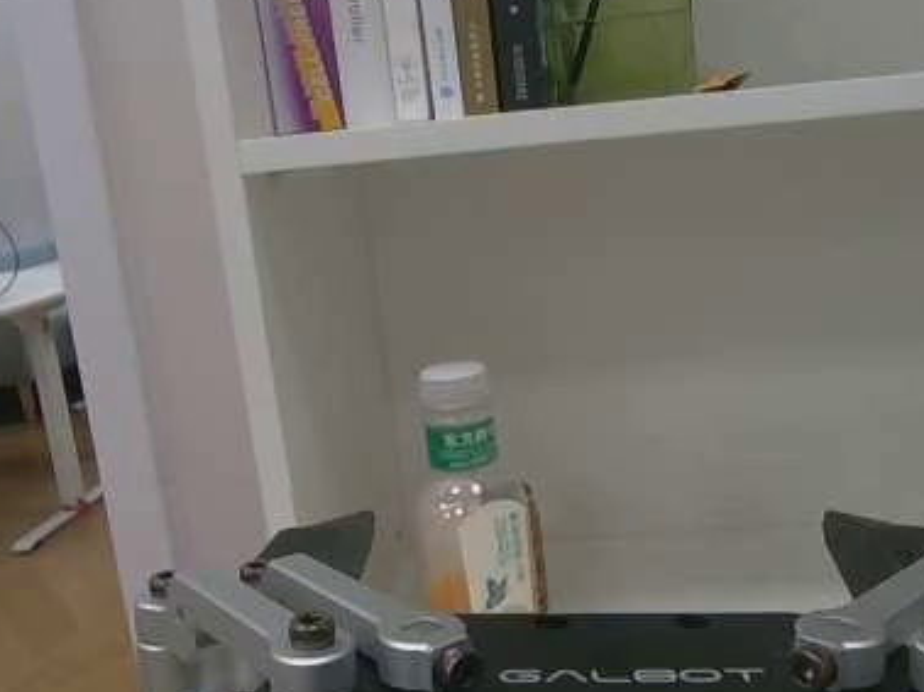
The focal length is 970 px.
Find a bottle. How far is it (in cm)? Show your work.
Location: (480, 534)
Edges: (422, 493), (522, 484)
Span in pixels = √((522 − 422)² + (493 − 484)²) = 100 px
True span ≈ 6.0 cm
Depth = focal length × true span / span in pixels = 970 × 6.0 / 100 = 58.2 cm
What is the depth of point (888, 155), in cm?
72.2
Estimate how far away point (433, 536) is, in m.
0.560
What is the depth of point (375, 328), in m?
0.755
